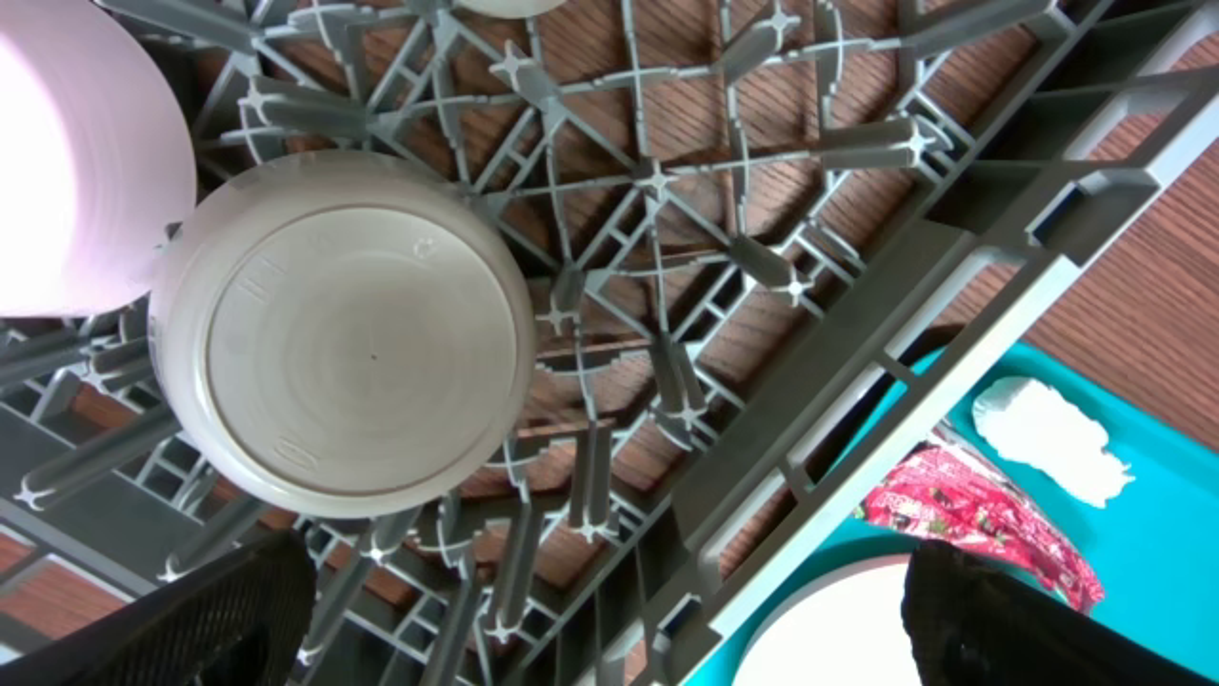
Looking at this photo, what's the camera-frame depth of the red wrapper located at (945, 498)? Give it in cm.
The red wrapper located at (945, 498) sits about 29.5 cm away.
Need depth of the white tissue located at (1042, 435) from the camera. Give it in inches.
It's about 10.7 in away.
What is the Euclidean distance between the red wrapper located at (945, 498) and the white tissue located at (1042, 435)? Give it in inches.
Roughly 2.0 in in a straight line.
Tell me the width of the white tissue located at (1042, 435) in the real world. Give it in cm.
Roughly 3.1 cm.
